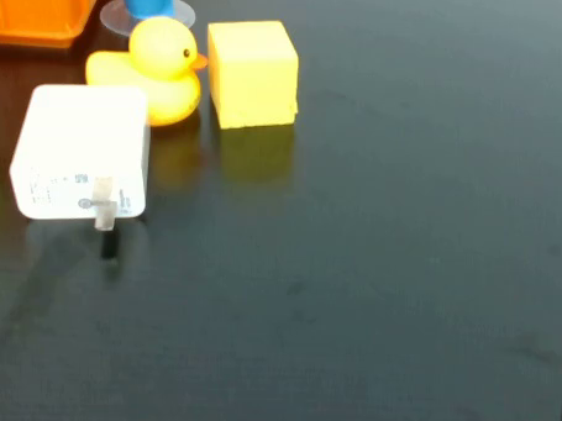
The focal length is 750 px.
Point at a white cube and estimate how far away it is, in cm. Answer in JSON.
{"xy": [85, 135], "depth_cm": 30.6}
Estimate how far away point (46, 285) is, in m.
0.286
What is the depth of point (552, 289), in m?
0.319
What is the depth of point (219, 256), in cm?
30.8
